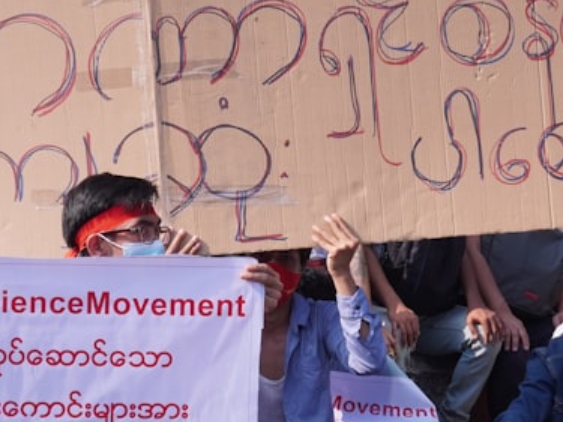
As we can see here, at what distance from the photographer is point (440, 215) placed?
5.13m

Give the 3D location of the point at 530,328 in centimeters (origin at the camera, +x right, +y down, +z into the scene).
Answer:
(99, 47, 674)

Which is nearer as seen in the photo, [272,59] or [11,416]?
[11,416]

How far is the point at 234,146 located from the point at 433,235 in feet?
2.18

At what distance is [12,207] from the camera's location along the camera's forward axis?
5.21 metres

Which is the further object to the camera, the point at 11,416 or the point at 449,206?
the point at 449,206

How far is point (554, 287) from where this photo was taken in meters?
6.73

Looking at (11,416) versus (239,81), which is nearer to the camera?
(11,416)

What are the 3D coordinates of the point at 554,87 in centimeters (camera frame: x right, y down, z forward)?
(84, -38, 518)

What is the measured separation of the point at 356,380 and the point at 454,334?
2.80ft

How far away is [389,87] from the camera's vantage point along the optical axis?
17.0 ft

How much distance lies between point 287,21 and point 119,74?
55 centimetres

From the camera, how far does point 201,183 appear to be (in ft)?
16.9

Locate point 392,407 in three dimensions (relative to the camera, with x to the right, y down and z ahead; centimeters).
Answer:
(37, 67, 567)

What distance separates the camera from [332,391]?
5.70 meters

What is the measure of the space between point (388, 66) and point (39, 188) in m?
1.16

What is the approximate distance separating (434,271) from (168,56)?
169 cm

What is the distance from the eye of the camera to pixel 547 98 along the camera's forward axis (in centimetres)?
518

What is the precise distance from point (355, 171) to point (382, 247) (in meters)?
1.42

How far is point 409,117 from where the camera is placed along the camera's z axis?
5.16 meters

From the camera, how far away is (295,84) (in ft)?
17.0
